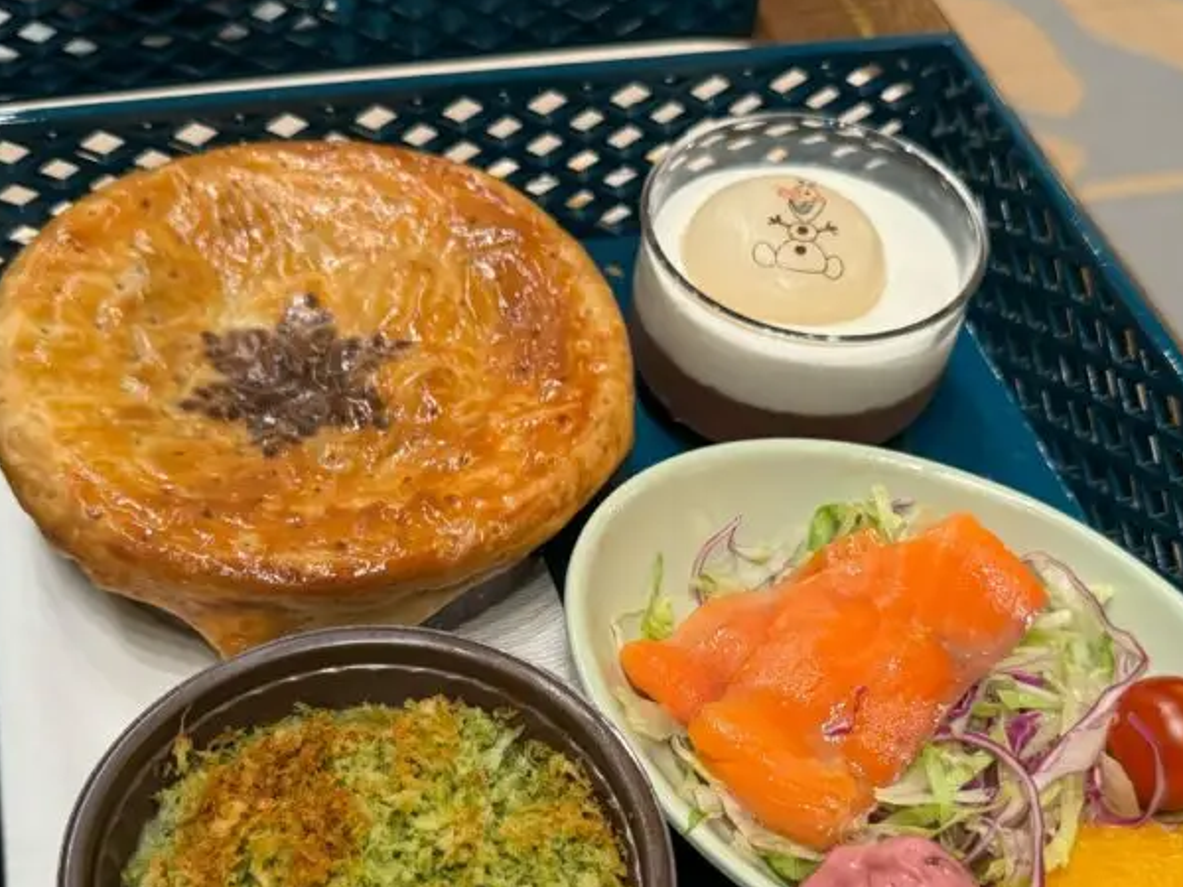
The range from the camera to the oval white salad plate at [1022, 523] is 40.3 cm.
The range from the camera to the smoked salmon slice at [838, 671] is 36.1 cm.
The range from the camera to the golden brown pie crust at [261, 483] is 37.2 cm.
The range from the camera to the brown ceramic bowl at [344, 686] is 34.9 cm.
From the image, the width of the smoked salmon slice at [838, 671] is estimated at 4.2 cm.
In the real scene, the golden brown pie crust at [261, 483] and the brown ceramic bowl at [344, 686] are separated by 5.0 cm, point to point.
